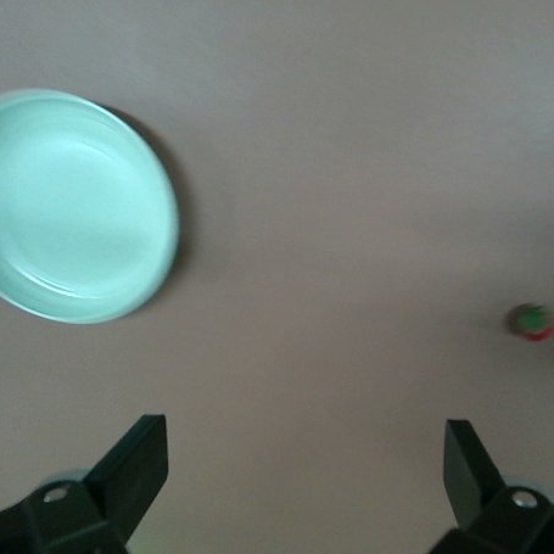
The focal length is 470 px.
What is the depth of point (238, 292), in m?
0.443
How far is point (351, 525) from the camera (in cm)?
50.9
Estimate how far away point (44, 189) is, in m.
0.418
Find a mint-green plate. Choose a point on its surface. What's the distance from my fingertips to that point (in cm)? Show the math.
Where the fingertips would meet: pixel (306, 445), depth ~ 16.4 cm
Mint-green plate: pixel (62, 213), depth ~ 42.3 cm
Forward = object depth - fingertip depth = 42.3 - 16.4 = 25.9 cm
Right of the fingertips ~ -23.7 cm
Down from the fingertips ~ -11.0 cm
Straight-line distance = sqrt(forward**2 + right**2 + down**2) = sqrt(25.9**2 + (-23.7)**2 + (-11.0)**2) = 36.8 cm
